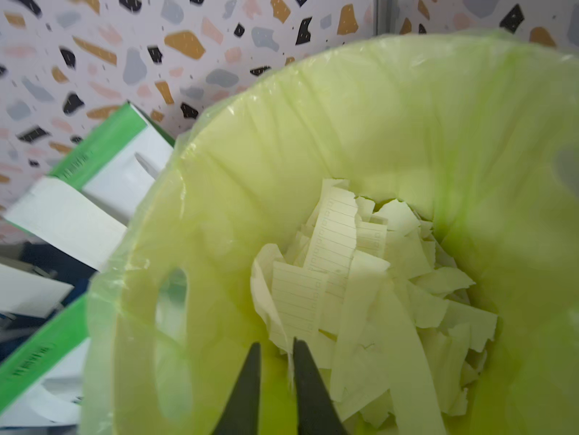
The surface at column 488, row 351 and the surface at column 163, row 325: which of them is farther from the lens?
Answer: surface at column 488, row 351
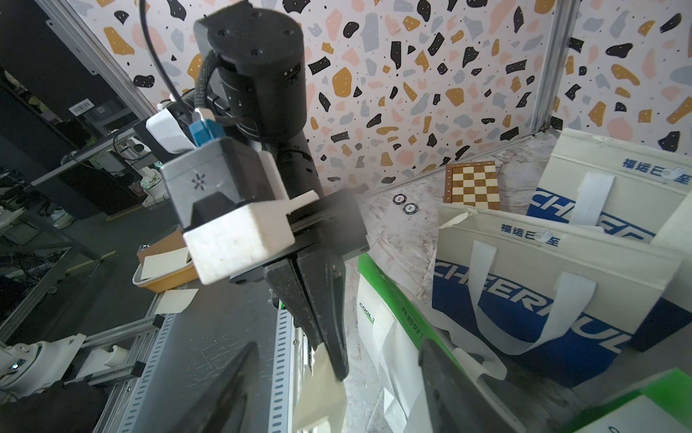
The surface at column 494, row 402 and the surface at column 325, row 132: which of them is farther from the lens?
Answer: surface at column 325, row 132
